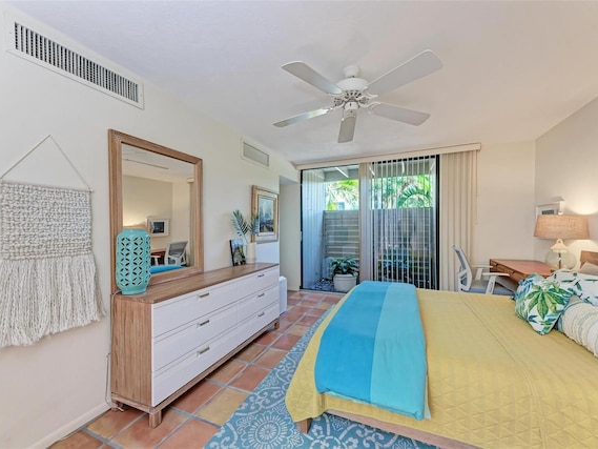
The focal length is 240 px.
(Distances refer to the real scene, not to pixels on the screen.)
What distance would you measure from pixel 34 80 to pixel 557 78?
3706 millimetres

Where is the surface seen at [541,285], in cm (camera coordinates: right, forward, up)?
(175, 160, -44)

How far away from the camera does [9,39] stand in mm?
1406

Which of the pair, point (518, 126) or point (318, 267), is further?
point (318, 267)

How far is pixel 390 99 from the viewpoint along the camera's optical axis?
7.38 feet

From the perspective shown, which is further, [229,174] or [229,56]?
[229,174]

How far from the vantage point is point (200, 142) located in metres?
2.59

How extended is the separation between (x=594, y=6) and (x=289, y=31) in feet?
5.58

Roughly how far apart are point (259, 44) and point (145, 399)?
245cm

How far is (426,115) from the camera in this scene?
74.5 inches

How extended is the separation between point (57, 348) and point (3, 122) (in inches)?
52.4

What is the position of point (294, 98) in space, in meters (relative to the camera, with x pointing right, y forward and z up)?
(-0.03, 2.25, 1.19)

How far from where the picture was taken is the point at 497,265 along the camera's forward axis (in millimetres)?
3102

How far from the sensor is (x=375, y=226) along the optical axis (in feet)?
13.4

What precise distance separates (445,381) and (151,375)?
1.76 meters

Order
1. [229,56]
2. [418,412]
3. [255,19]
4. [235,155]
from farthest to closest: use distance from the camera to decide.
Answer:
[235,155]
[229,56]
[255,19]
[418,412]

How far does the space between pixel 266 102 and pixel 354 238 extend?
3359mm

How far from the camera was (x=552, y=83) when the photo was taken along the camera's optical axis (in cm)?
189

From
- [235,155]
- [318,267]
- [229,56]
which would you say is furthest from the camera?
[318,267]

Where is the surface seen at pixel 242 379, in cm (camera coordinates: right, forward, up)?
(-47, 206, -131)

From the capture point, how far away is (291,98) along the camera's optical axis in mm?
2250

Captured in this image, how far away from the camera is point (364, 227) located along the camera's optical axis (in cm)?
414

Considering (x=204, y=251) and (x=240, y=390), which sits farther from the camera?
(x=204, y=251)
